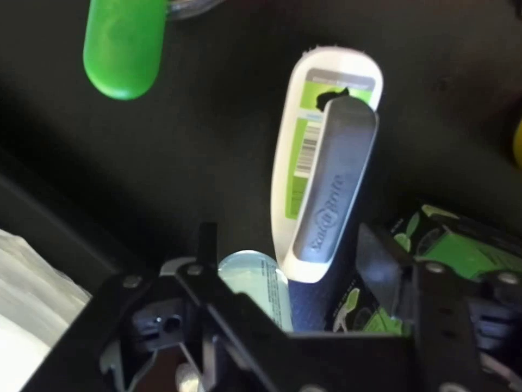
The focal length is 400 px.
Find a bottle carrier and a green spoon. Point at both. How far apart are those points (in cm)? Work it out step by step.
Bottle carrier: at (465, 256), depth ≈ 17.4 cm
Green spoon: at (123, 49), depth ≈ 11.3 cm
Difference across the image ≈ 15.1 cm
Depth difference = 17.4 − 11.3 = 6.1 cm
Straight-line distance = √(difference across the image² + depth difference²) = √(15.1² + 6.1²) = 16.3 cm
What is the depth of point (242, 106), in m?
0.205
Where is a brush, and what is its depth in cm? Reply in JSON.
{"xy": [335, 179], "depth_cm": 14.8}
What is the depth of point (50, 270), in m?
0.211
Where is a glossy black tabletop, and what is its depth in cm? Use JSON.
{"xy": [204, 158], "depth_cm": 22.0}
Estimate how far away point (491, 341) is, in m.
0.116
